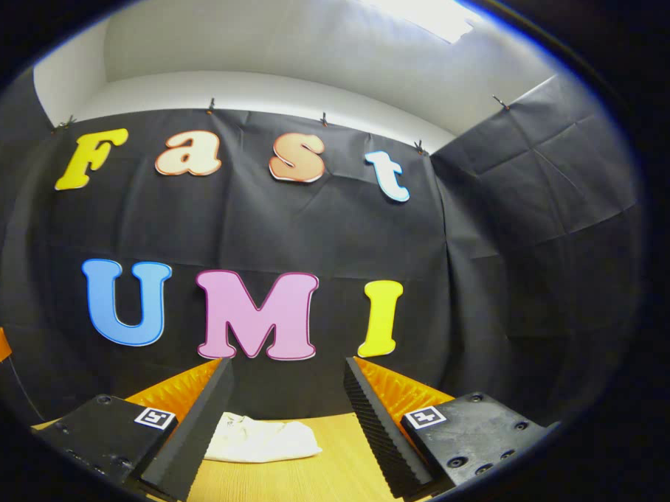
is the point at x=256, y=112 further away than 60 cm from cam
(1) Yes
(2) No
(1)
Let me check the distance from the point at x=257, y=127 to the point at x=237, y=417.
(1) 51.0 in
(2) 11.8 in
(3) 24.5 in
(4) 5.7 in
(1)
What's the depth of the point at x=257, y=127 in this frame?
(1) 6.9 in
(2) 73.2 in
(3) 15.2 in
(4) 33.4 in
(4)
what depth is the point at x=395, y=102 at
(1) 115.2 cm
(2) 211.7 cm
(2)
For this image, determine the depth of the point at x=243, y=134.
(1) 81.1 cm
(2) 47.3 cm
(1)
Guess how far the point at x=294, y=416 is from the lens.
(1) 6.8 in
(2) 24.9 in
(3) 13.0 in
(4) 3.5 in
(2)
